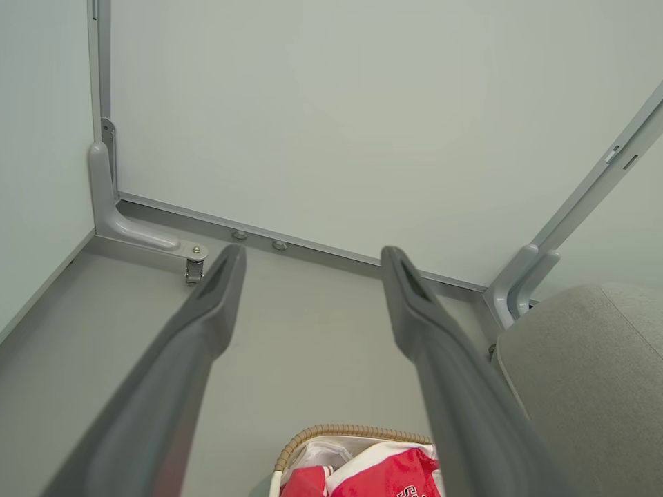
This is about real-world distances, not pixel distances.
* **est. distance the spot at (x=150, y=76) to the spot at (x=649, y=393):** 861 mm
* **est. distance the spot at (x=501, y=351) to the spot at (x=525, y=279):** 284 mm
* **est. distance the spot at (x=143, y=132) to the spot at (x=3, y=466):** 551 mm
* **sensor-to-spot at (x=501, y=351) distance:** 643 mm
* **nearest pick (the spot at (x=3, y=466), the spot at (x=262, y=353)):** The spot at (x=3, y=466)
